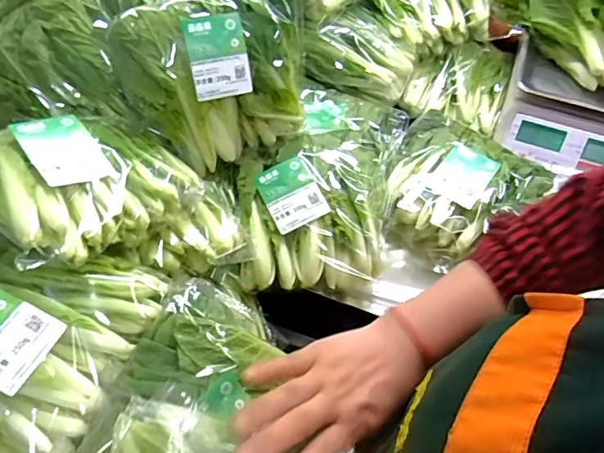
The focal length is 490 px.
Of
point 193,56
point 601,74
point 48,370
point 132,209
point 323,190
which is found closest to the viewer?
point 48,370

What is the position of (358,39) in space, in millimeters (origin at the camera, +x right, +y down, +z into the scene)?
(74, -247, 653)

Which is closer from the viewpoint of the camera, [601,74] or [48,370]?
[48,370]

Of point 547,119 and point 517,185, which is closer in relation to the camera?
point 517,185

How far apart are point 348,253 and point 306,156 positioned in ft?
0.407

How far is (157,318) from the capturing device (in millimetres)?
419

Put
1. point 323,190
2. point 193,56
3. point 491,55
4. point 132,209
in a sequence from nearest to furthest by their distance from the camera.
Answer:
point 132,209, point 193,56, point 323,190, point 491,55

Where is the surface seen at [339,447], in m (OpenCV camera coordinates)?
(0.025, 0.148, 0.330)

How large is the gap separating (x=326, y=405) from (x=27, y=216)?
27.0 cm

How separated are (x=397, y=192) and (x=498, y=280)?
225mm

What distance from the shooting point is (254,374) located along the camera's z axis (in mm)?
344

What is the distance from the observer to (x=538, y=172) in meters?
0.604

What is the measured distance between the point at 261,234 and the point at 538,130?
1.329ft

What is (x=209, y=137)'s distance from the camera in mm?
544

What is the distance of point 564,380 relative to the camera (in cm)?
22.2

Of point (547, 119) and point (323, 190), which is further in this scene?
point (547, 119)

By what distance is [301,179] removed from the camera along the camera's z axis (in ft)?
1.814

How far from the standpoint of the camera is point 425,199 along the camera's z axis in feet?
1.920

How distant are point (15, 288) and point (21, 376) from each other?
7.2 cm

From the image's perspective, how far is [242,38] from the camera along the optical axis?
507 mm

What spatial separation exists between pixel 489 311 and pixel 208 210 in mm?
298

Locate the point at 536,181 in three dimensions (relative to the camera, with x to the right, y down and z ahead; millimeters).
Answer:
(285, -55, 601)

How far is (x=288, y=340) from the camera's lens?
0.535 metres
